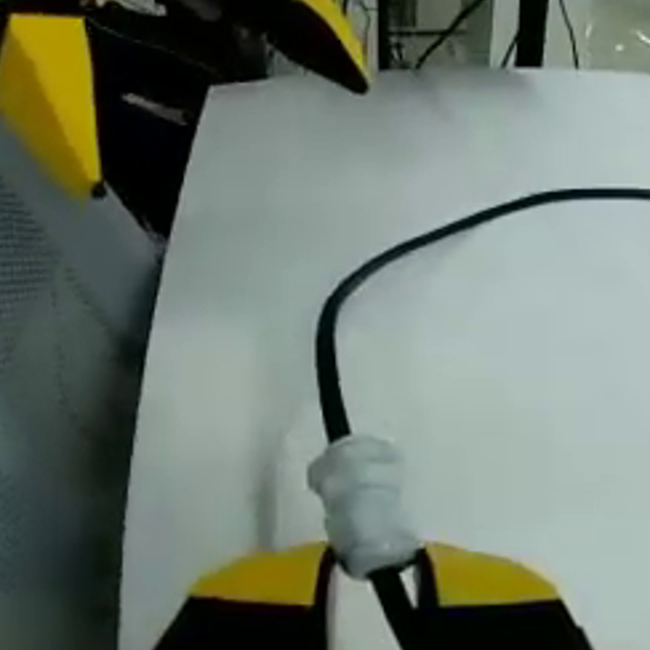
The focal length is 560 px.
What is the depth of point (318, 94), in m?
0.494
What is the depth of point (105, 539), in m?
0.219
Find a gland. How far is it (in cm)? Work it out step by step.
Position in the image: (363, 499)
Endpoints: (325, 516), (404, 493)
Apparent size = sqrt((404 - 325)^2 + (516 - 493)^2) = 82 px
Real size: about 1.9 cm
Distance from the camera = focal length * real size / apparent size = 560 * 1.9 / 82 = 13.0 cm
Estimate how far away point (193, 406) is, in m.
0.244
